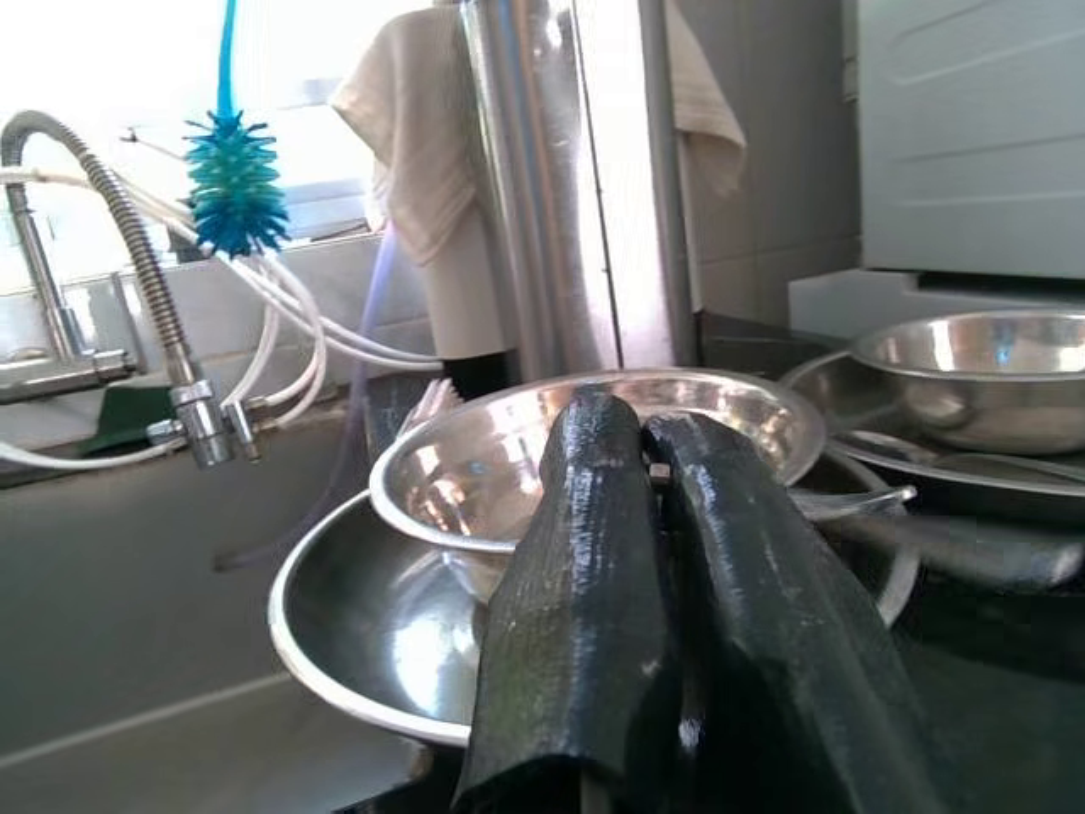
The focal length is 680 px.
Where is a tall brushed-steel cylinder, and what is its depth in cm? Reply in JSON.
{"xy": [570, 72], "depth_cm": 34.7}
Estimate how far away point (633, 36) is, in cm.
35.0
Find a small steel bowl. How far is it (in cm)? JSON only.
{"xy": [989, 382], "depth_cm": 25.5}
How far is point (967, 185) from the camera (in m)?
0.452
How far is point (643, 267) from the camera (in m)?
0.379
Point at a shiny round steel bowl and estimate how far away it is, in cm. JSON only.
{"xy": [458, 484], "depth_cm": 24.2}
